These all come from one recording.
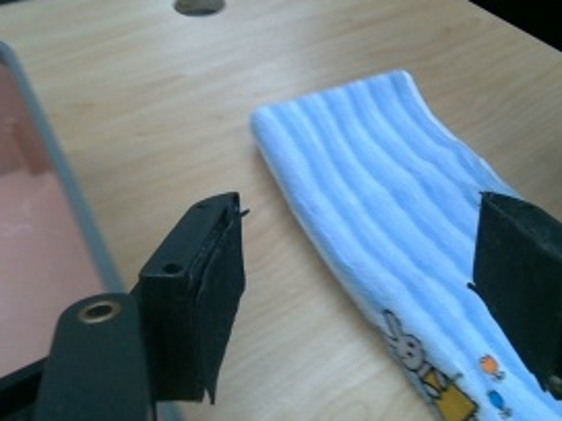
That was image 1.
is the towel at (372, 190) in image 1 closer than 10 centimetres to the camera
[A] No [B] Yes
A
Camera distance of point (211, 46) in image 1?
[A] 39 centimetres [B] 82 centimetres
A
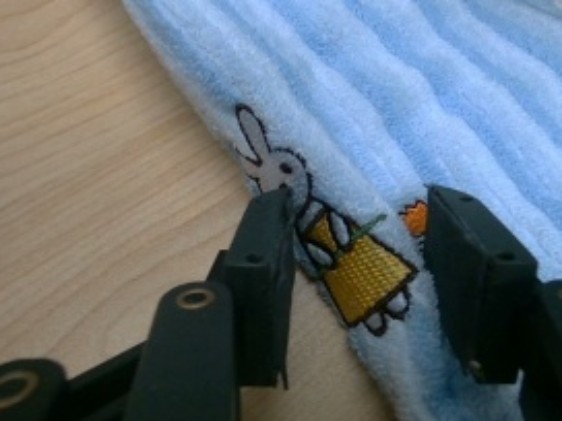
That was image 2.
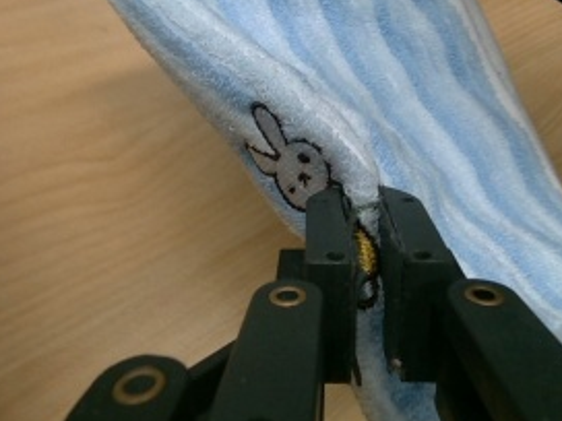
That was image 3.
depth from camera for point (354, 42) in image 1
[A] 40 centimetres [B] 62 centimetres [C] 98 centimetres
A
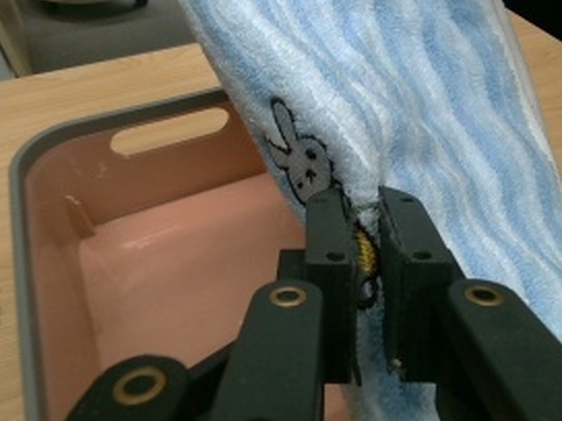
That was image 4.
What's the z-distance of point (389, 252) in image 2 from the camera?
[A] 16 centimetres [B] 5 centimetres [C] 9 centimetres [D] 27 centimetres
C
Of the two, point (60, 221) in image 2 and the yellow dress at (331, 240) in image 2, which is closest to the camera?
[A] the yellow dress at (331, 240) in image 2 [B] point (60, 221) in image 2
A
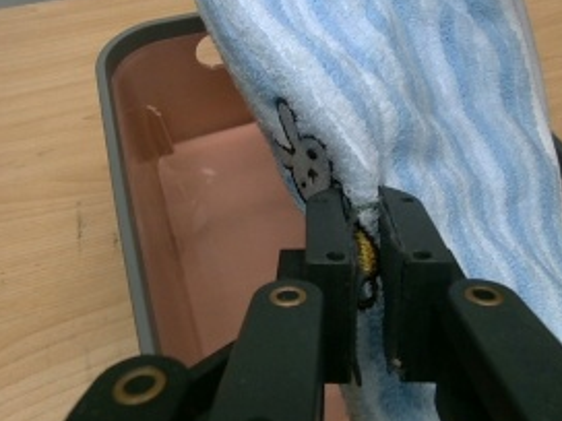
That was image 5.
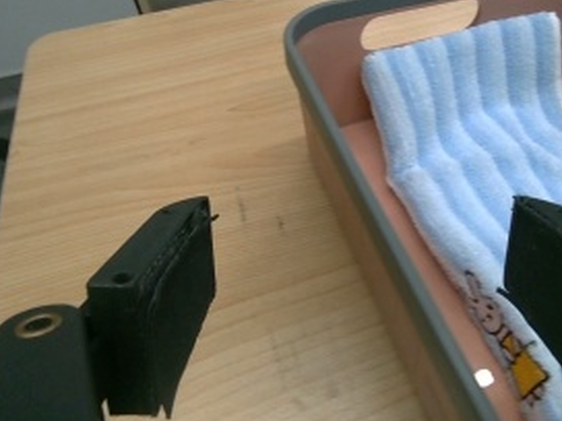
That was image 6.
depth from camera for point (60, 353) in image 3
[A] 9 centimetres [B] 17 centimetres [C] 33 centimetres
B
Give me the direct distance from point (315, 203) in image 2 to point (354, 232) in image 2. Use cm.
1 centimetre
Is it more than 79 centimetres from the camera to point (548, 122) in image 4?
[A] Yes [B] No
B
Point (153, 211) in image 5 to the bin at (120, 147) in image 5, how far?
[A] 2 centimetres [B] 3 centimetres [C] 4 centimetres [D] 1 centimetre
C
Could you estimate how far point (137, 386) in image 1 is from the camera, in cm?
5 centimetres
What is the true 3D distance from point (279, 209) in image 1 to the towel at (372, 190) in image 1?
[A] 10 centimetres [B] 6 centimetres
B
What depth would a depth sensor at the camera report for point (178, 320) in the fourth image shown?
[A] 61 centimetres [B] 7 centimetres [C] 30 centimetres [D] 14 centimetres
C
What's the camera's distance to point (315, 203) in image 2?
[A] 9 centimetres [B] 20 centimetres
A
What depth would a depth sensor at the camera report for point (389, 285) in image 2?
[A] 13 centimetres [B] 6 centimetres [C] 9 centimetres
C
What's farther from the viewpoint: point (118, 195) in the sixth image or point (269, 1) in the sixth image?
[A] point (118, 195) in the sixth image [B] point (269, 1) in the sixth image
B
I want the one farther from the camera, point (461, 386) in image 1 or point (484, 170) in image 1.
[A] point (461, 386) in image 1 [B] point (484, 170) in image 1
B
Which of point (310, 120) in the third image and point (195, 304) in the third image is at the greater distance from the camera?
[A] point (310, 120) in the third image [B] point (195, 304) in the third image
B
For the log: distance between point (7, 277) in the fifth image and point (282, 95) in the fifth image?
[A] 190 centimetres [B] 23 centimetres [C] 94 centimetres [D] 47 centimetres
B
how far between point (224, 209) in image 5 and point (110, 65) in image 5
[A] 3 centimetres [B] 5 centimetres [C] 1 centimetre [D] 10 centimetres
D
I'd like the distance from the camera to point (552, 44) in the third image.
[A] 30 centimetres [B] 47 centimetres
A
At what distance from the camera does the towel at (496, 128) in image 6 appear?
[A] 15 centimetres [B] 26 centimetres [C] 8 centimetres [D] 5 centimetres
B
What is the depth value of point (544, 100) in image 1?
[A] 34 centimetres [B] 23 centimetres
A
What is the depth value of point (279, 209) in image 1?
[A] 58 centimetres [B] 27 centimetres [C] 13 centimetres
B
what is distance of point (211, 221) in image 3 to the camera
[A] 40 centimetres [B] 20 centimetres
B
